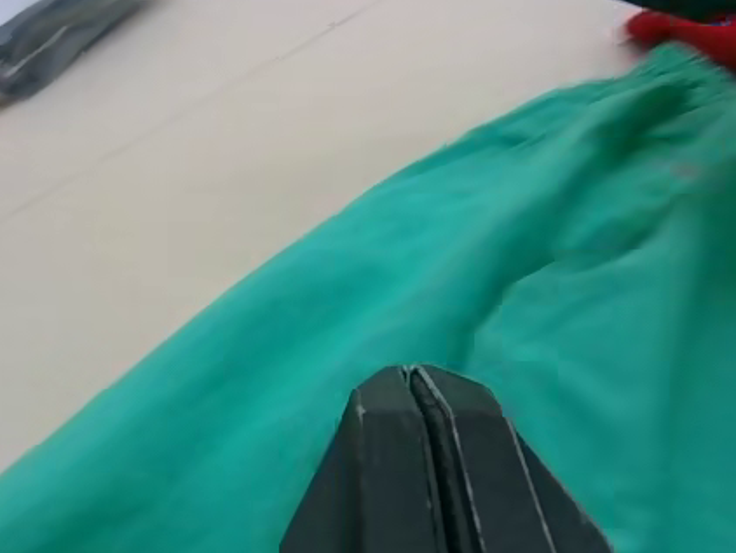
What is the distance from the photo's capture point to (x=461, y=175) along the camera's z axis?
21.3cm

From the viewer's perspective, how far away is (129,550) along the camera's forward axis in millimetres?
95

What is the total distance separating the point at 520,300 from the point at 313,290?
0.045 meters

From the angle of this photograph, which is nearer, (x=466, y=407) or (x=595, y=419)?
(x=466, y=407)

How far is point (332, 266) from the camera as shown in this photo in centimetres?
15.9

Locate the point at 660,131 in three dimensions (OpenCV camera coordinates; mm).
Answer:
(89, -44, 217)

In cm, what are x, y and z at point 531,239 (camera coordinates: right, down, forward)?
(3.8, -0.8, 16.3)

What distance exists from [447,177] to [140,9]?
1.305 feet

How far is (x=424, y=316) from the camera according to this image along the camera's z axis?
14.1cm

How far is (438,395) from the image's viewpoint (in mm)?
76

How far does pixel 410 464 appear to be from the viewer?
0.067m

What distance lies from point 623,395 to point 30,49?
1.191ft

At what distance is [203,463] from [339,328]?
4.7 centimetres

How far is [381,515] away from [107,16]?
1.477 feet

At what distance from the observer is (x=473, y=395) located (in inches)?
3.03

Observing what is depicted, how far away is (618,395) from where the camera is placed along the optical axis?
11.9 centimetres

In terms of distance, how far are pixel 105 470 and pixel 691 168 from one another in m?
0.167

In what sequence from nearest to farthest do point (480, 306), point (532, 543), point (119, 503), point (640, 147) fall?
point (532, 543) < point (119, 503) < point (480, 306) < point (640, 147)

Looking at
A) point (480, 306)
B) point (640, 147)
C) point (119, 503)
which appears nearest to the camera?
point (119, 503)

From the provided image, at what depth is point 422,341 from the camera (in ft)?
0.442

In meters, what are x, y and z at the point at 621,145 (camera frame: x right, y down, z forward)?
(0.074, -0.038, 0.207)

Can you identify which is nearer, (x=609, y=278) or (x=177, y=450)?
(x=177, y=450)

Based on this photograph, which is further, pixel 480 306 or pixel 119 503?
pixel 480 306
